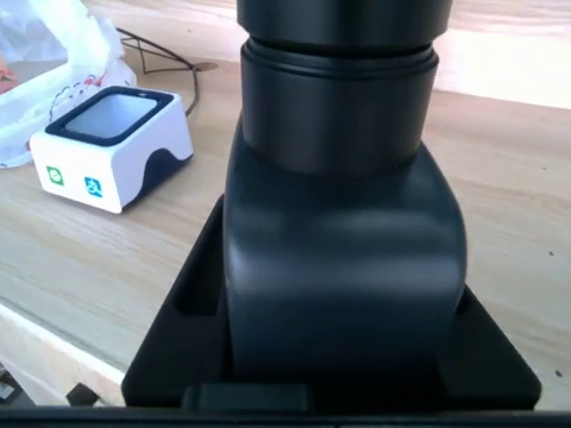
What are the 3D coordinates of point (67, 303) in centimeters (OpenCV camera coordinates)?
(-15.0, 6.2, 26.7)

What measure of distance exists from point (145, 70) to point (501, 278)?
0.60m

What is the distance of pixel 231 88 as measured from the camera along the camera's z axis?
0.57m

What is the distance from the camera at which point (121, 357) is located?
0.23m

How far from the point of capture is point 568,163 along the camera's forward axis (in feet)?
1.24

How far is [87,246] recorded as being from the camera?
309mm

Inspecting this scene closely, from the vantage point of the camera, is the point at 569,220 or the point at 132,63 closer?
the point at 569,220

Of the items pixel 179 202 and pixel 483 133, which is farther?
pixel 483 133

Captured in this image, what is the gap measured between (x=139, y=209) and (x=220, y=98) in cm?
26.0

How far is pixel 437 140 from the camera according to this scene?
420 mm

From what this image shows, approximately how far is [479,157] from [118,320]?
1.167 ft

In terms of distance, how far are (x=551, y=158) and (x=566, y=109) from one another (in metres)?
0.12

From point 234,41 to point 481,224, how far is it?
50.1 cm

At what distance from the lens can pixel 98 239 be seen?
31.5 centimetres

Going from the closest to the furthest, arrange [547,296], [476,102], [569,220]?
[547,296]
[569,220]
[476,102]

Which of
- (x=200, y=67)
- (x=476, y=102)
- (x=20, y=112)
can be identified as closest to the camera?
(x=20, y=112)

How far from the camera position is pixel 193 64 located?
0.66 m

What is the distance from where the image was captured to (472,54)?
0.48 metres

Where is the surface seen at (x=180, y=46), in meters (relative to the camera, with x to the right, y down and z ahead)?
(-0.187, -0.298, 0.695)

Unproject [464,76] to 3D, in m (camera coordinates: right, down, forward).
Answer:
(0.228, -0.175, 0.502)

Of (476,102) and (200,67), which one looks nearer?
(476,102)

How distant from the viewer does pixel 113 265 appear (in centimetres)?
29.2

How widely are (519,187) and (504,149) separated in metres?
0.07
